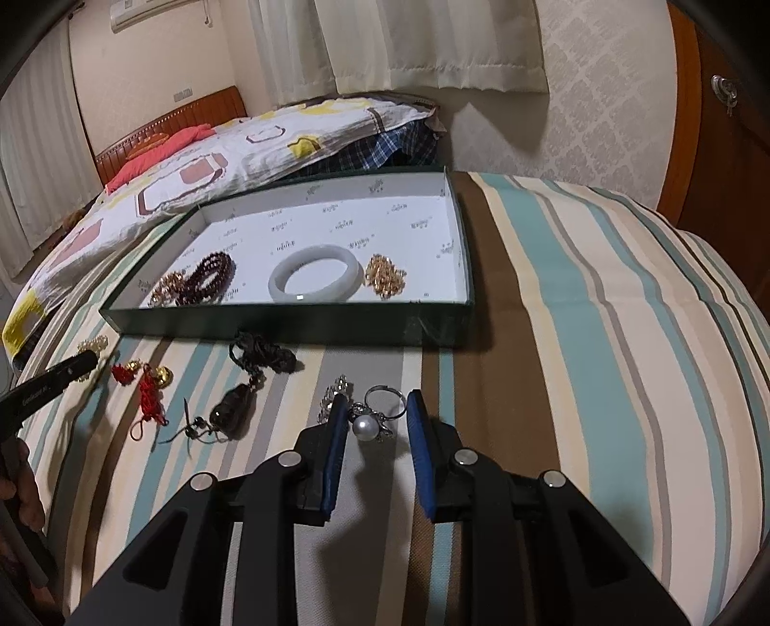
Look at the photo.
the gold ornament @ (x=383, y=277) est. width ... 23mm.
measured depth of the pearl @ (x=365, y=424) ... 125mm.
the gold ornament @ (x=383, y=277) observed depth ... 202mm.
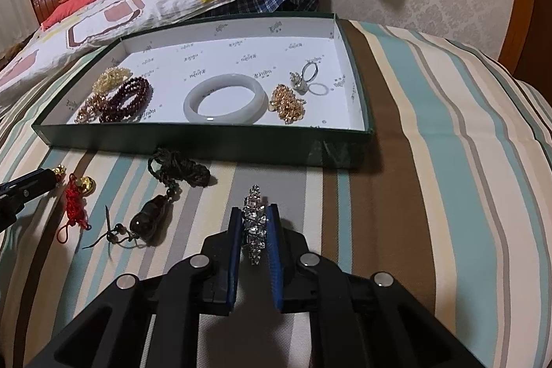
measured depth of the silver brooch @ (x=255, y=215) ... 126mm.
the gold ornament @ (x=289, y=106) observed depth ... 185mm.
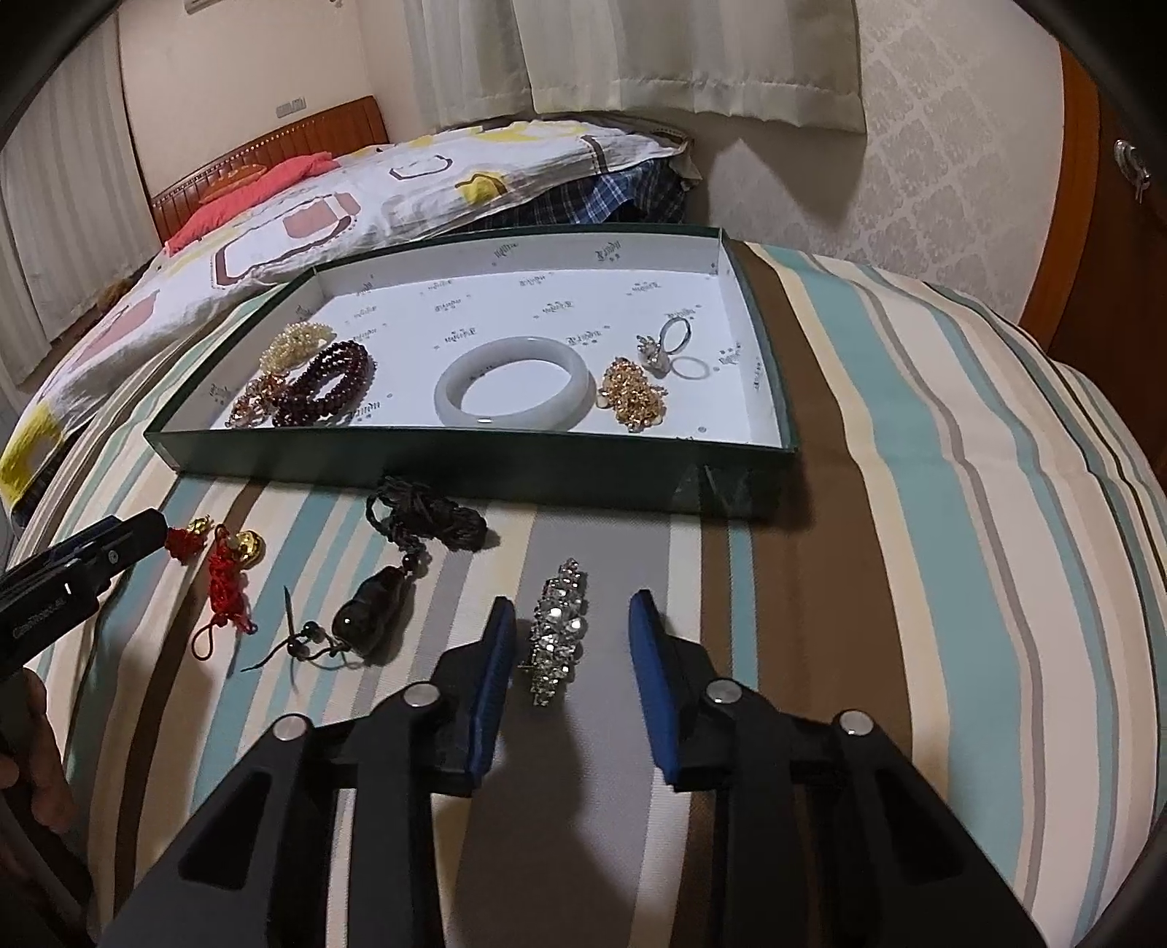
measured depth of the silver brooch @ (x=556, y=630) ... 125mm.
the dark bead pendant @ (x=366, y=620) observed depth ... 122mm.
